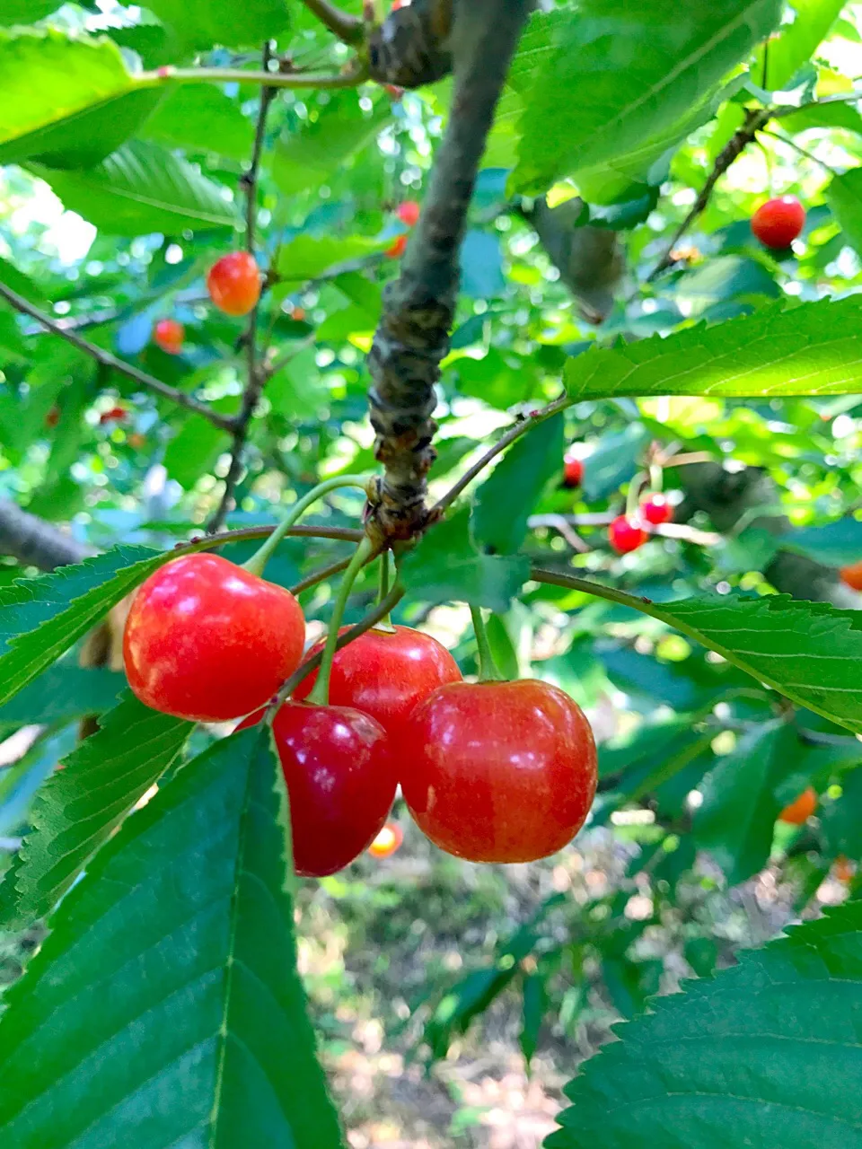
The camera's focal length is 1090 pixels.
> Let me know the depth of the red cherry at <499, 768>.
12.1 centimeters
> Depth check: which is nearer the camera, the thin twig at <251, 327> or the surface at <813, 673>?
the surface at <813, 673>
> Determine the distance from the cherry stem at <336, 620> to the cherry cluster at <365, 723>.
1.3 centimeters
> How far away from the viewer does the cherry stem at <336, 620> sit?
13.0 centimeters
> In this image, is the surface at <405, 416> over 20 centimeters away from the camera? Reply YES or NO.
NO
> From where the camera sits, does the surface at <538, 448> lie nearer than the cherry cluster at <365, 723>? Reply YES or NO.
NO
